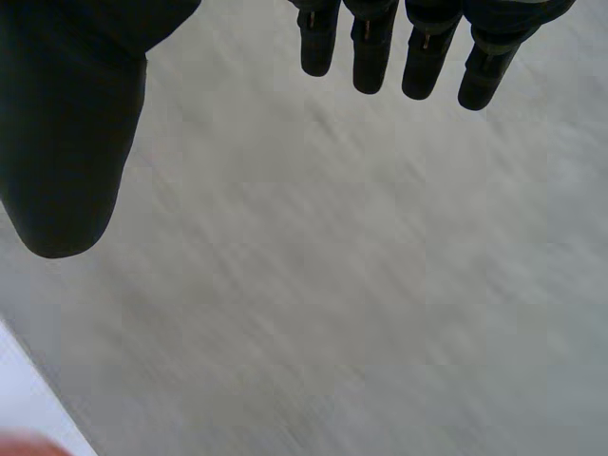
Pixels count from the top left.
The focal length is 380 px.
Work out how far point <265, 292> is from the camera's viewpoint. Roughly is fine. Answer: 23 in
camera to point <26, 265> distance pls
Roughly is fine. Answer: 21 in
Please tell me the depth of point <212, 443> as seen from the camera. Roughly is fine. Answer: 22 in
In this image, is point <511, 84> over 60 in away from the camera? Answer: no
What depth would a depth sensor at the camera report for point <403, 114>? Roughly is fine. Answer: 25 in
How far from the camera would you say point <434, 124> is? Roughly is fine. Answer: 26 in
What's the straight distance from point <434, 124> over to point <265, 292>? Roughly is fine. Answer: 16 in
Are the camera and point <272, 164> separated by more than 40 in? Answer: no
